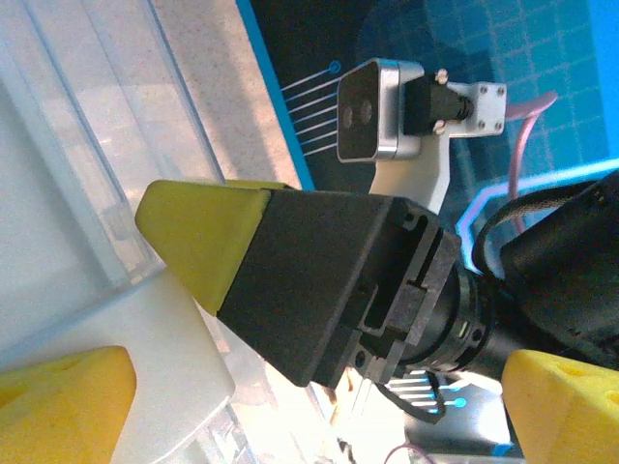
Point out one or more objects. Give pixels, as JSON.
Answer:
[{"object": "case", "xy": [77, 184]}]

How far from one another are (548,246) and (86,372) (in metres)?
0.167

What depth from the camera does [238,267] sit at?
0.100 meters

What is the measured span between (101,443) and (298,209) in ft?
0.232

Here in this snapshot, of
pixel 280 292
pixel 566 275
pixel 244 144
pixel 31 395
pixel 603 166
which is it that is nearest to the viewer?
pixel 31 395

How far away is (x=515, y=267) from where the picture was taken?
0.165 m

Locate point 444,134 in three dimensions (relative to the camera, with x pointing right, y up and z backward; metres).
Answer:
(0.057, 0.041, -0.159)

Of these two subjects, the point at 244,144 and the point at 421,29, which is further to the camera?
the point at 421,29

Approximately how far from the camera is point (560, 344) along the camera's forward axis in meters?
0.163

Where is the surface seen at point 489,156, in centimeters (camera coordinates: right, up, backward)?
(26.0, 10.9, -53.9)

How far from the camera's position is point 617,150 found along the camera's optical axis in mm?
484

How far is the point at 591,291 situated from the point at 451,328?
5.4cm

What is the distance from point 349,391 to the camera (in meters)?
0.577

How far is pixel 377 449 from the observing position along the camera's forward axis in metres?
0.630

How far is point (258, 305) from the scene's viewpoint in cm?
9.9

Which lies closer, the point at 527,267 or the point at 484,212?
the point at 527,267

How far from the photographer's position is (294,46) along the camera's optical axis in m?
0.581
